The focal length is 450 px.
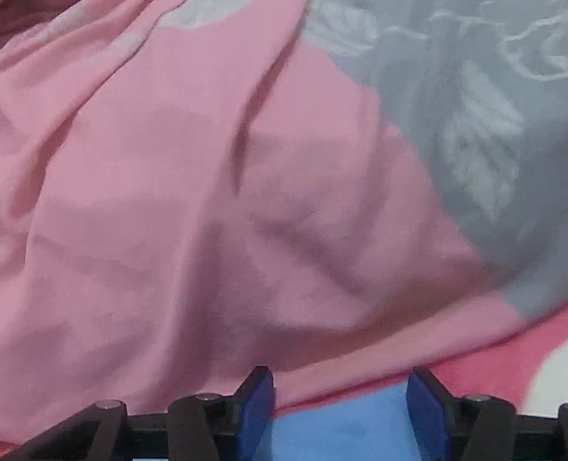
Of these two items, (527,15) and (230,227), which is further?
(527,15)

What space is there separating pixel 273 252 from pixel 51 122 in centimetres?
12.1

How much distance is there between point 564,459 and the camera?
0.212 feet

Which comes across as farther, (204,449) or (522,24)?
(522,24)

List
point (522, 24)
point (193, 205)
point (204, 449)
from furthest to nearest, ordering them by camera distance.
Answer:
point (522, 24) > point (193, 205) > point (204, 449)

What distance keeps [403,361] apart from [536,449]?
0.08 m

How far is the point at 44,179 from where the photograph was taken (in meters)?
0.17

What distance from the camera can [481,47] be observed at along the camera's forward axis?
0.17 meters

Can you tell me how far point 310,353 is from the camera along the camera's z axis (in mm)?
157

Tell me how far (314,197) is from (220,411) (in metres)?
0.08

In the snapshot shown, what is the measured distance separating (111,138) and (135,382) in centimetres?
9.3

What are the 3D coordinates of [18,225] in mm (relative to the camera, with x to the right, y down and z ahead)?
(-108, -5, 161)

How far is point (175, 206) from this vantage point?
14.8cm

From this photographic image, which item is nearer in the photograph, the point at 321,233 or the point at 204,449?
the point at 204,449

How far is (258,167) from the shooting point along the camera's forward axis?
15.2 centimetres

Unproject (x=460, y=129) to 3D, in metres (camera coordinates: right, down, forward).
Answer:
(0.064, -0.039, 0.157)

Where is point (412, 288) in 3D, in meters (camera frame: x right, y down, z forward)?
(0.045, 0.020, 0.155)

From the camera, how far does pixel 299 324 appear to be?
152 mm

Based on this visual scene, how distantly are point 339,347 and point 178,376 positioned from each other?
58 millimetres

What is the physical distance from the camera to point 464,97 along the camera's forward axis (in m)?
0.16

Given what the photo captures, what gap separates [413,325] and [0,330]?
161 mm

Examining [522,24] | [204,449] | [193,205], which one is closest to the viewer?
[204,449]

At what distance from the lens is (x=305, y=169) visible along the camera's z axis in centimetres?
15.2
